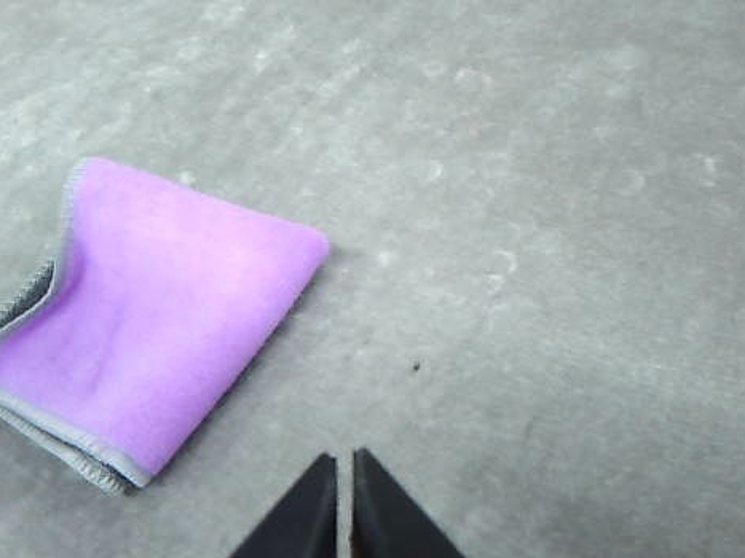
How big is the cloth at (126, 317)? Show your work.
Real span ≈ 12.5 cm
Endpoints: (38, 444), (211, 197)
Span in the image = sqrt((211 - 38)^2 + (444 - 197)^2) = 302 px
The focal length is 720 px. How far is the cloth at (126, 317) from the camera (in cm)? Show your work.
Distance = focal length * real span / span in the image = 720 * 12.5 / 302 = 29.8 cm
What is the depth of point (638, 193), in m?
0.29
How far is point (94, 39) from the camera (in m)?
0.48
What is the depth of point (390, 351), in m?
0.28
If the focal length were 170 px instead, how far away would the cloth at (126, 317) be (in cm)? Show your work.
Distance = focal length * real span / span in the image = 170 * 12.5 / 302 = 7.0 cm
